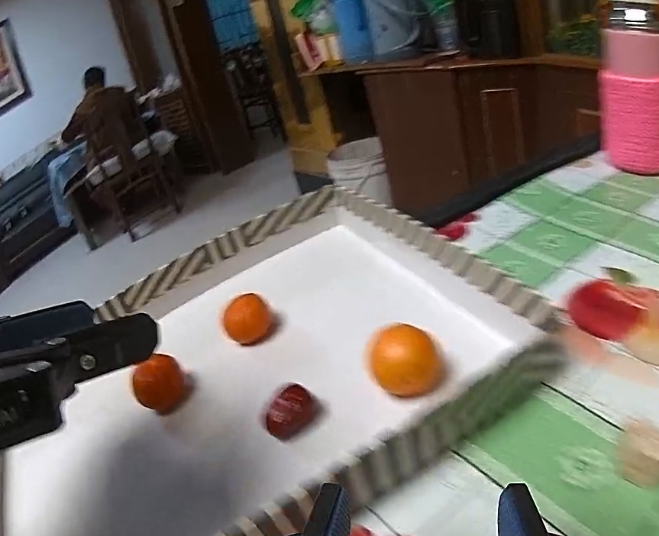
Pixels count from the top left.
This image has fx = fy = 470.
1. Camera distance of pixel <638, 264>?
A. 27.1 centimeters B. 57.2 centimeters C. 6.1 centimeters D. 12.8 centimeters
A
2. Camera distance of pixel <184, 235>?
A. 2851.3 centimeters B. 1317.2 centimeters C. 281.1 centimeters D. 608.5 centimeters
C
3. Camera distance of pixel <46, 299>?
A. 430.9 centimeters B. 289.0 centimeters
B
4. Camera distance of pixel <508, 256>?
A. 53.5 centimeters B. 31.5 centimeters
B
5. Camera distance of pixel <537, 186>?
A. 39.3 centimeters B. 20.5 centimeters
A
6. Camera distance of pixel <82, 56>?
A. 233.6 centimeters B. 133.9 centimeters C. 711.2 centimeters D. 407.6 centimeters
D
